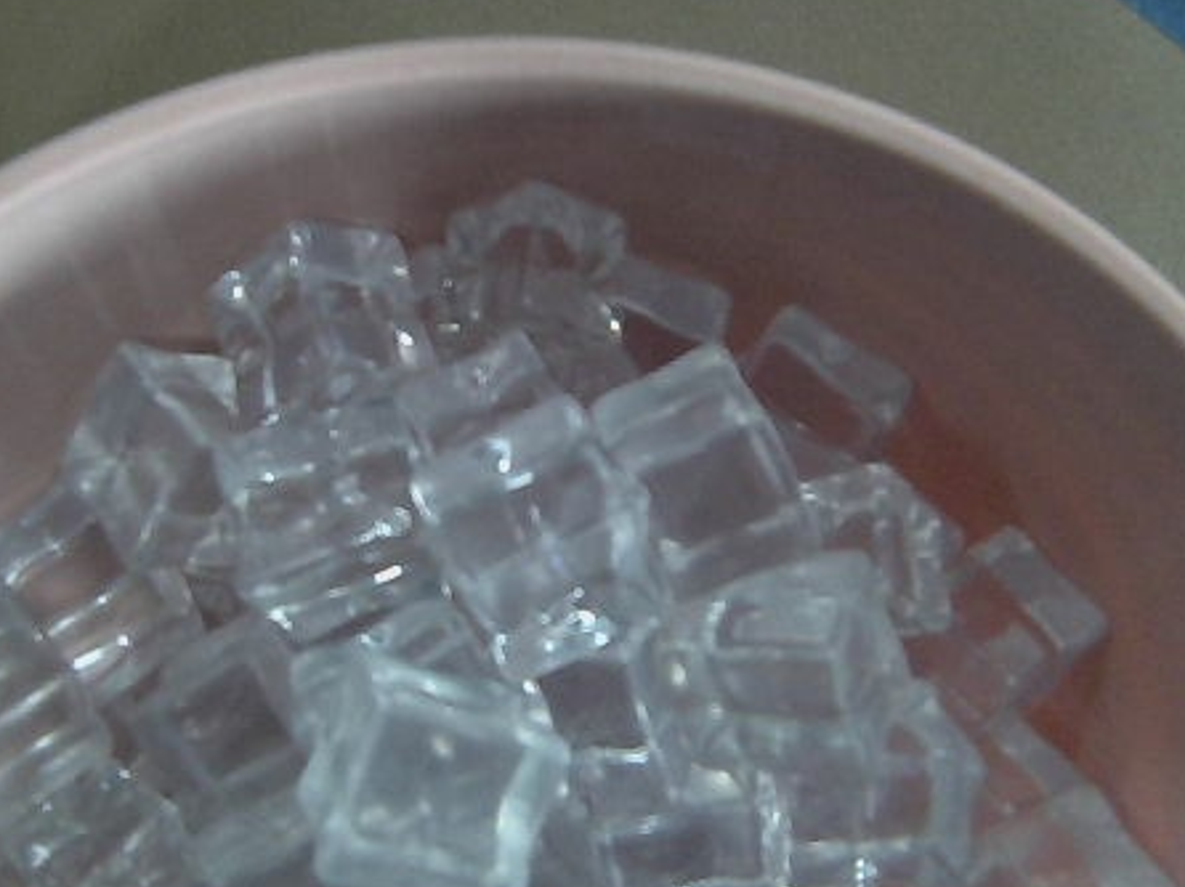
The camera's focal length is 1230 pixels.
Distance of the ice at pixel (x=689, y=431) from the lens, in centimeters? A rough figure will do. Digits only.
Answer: 15
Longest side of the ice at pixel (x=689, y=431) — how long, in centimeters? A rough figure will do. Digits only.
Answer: 3
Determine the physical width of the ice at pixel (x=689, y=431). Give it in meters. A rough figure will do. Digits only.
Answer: 0.02
